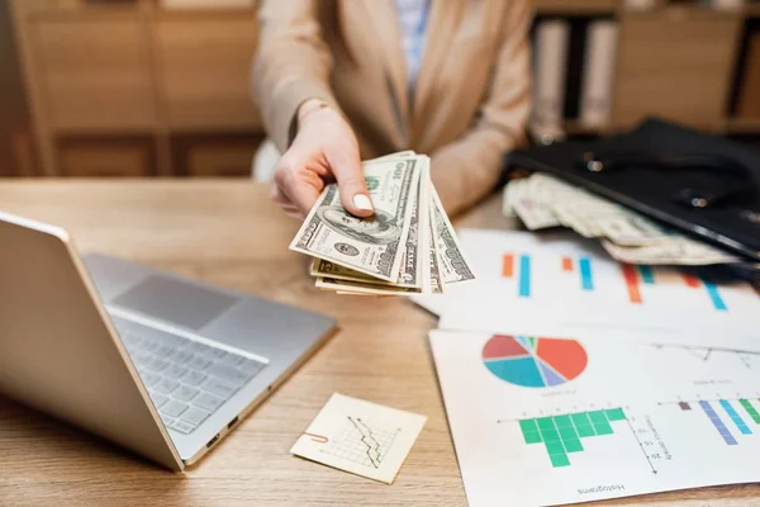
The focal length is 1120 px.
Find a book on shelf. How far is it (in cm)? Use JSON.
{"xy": [550, 76], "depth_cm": 255.3}
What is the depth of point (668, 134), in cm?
146.1
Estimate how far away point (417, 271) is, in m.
0.955
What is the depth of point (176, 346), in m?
1.051
